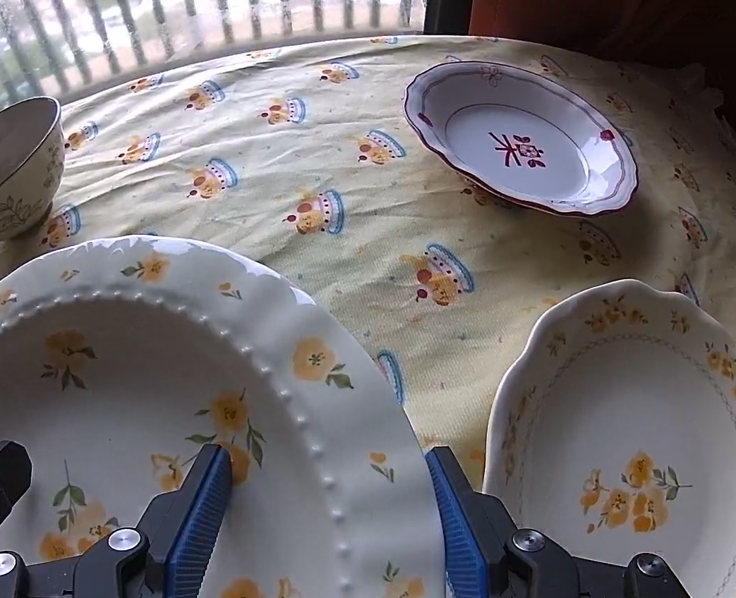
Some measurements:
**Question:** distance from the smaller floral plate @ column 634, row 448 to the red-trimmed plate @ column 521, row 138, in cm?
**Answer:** 23.5 cm.

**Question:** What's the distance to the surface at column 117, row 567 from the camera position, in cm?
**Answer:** 5.8 cm.

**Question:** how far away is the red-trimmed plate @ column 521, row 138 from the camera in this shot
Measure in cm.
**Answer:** 31.0 cm.

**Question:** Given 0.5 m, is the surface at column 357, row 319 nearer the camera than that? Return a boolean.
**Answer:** True

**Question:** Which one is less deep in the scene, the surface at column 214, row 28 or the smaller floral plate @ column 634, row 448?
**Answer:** The smaller floral plate @ column 634, row 448.

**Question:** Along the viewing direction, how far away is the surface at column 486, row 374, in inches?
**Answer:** 8.2 in.

